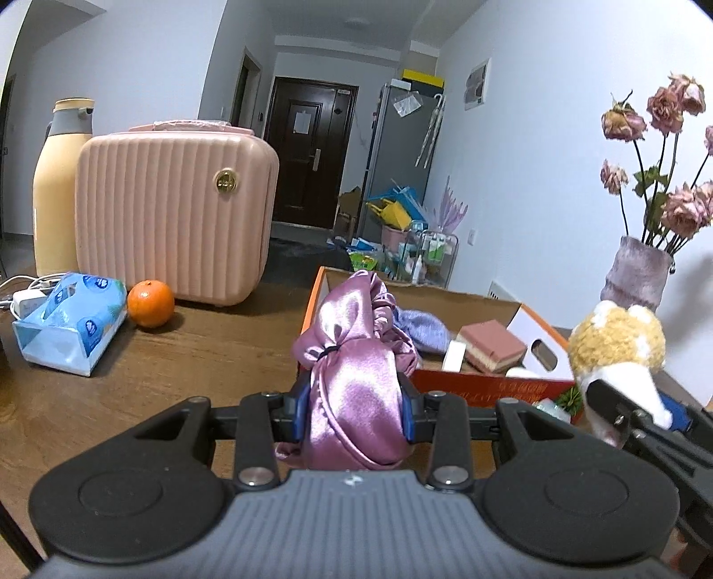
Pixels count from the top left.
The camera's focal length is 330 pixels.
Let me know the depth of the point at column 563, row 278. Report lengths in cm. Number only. 99.4
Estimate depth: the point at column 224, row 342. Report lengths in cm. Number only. 36.8
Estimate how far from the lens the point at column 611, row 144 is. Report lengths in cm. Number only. 73.7
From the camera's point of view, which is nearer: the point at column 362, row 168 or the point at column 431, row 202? point at column 431, row 202
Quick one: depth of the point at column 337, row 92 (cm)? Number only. 394.8
